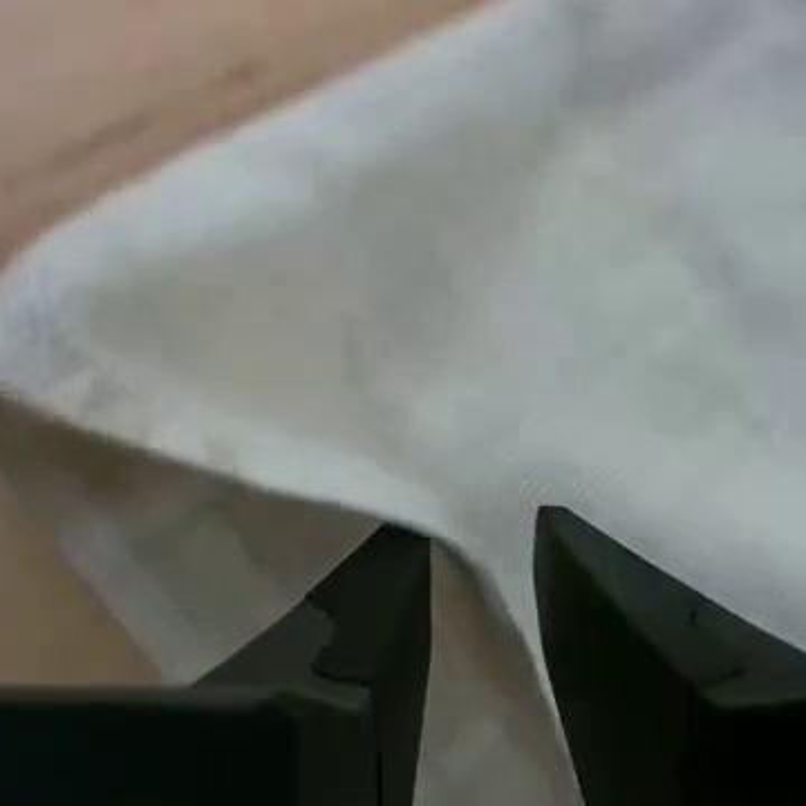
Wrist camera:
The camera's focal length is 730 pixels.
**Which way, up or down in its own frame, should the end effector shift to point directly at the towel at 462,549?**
Down.

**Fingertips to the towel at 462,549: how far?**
Roughly 3.9 centimeters.

